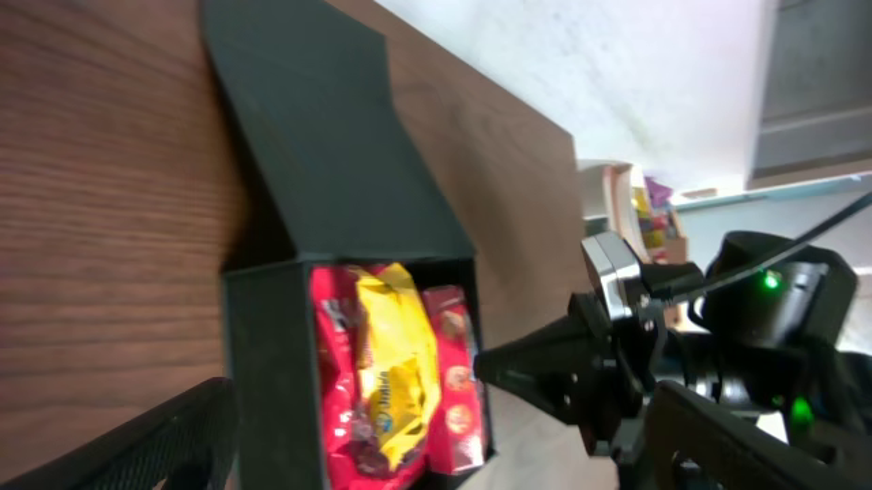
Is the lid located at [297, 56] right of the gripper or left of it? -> left
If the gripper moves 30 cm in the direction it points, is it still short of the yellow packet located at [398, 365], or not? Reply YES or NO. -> NO
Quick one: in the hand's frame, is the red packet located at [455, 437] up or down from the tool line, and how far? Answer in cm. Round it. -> down by 20 cm
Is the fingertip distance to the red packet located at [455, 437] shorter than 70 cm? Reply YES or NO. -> YES
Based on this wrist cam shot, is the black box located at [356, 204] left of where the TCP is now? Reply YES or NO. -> YES
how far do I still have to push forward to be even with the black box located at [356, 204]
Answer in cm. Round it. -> approximately 22 cm
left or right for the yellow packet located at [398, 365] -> left
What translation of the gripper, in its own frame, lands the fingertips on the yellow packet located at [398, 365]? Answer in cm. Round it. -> left by 2 cm; down by 12 cm; forward by 14 cm
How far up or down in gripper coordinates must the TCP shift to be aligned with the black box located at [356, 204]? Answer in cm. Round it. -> down by 4 cm
